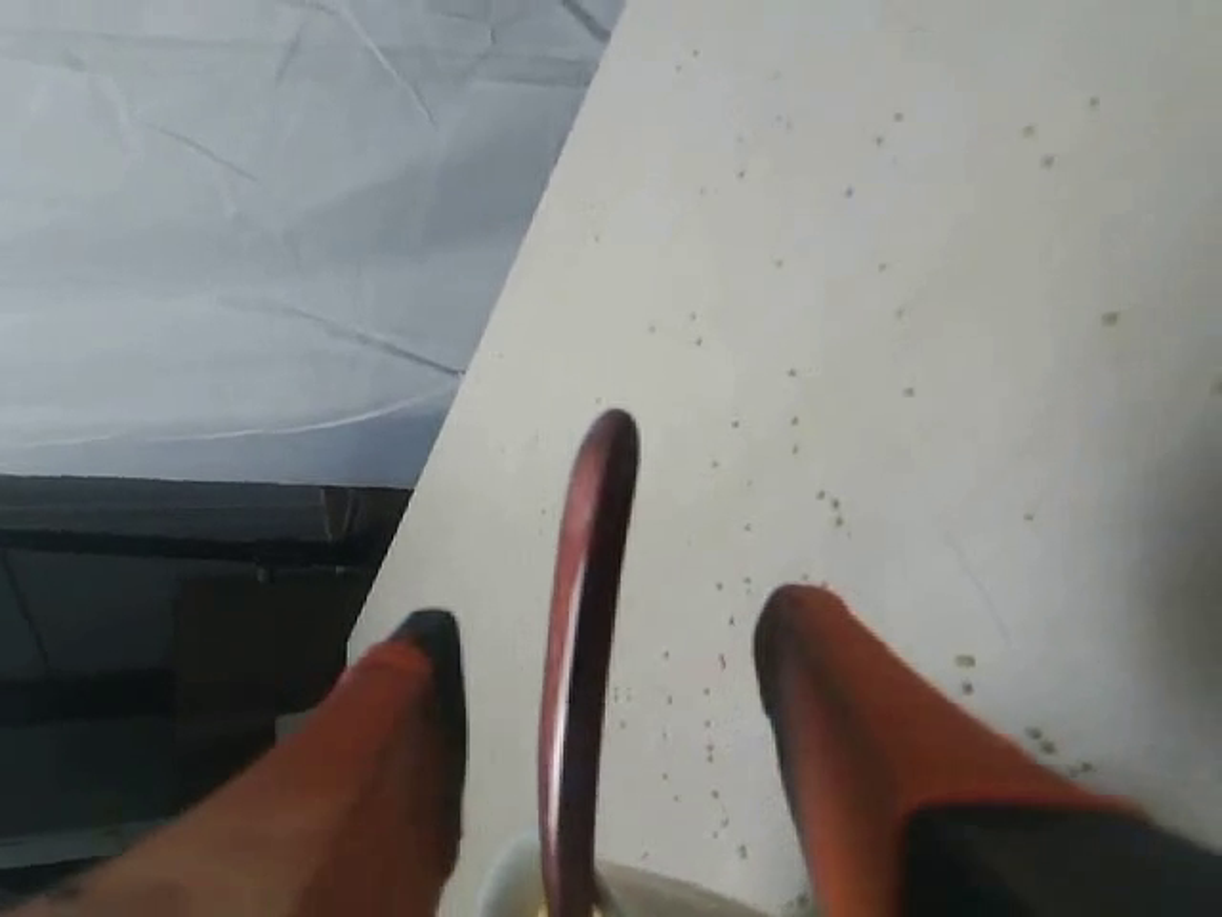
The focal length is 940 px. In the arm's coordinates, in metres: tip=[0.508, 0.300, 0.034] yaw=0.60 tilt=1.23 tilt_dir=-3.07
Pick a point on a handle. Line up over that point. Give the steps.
Handle: pixel (589, 575)
Going straight down, the gripper lands at: (966, 669)
Gap right in the picture ~ 0.021 m (measured in the arm's xy plane; from this camera angle, the point appears left of the landing spot)
Gap up in the picture ~ 0.013 m
Picture right, in the arm's axes = (cos(yaw), sin(yaw)) = (cos(0.60), sin(0.60)) = (0.825, 0.565)
Picture up, in the arm's axes = (-sin(yaw), cos(yaw)) = (-0.565, 0.825)
Move = gap right * picture right + gap up * picture up = 0.021 * (0.825, 0.565) + 0.013 * (-0.565, 0.825) = (0.010, 0.023) m
New position = tip + move = (0.508, 0.300) + (0.010, 0.023) = (0.518, 0.323) m
Distance to move = sqrt(0.010**2 + 0.023**2) = 0.025 m
Lined up before the move (within 0.02 m)? 0.025 >= 0.02, so no
